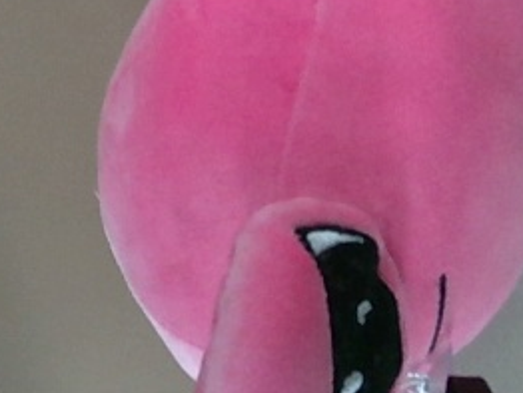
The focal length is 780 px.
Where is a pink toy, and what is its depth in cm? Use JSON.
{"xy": [332, 116], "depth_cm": 16.8}
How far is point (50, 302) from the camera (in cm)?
43.6
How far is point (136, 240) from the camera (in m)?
0.206
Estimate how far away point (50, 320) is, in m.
0.444
